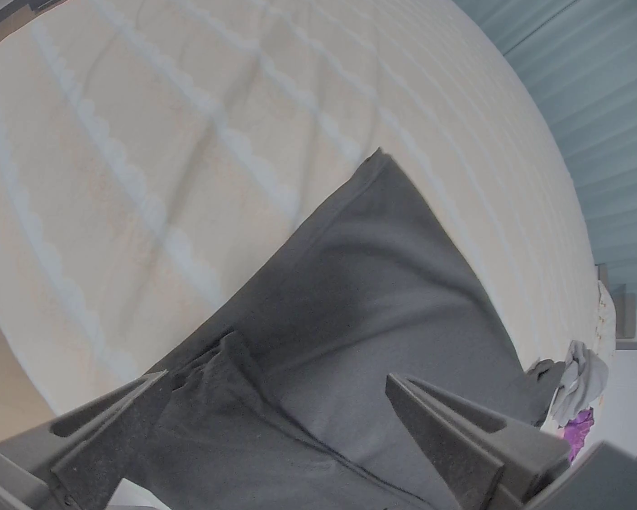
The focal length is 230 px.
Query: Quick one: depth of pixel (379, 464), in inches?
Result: 6.4
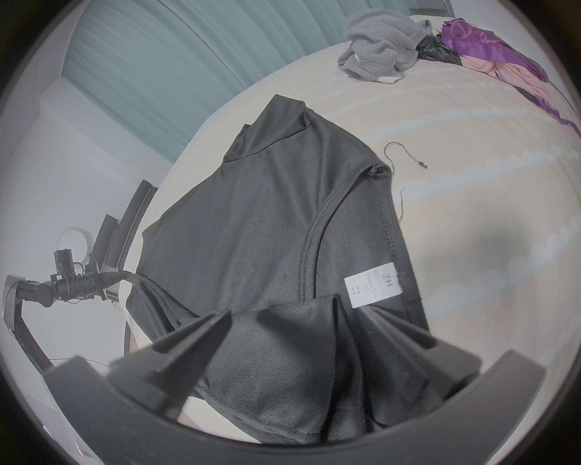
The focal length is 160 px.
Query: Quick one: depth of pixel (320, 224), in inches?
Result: 4.6
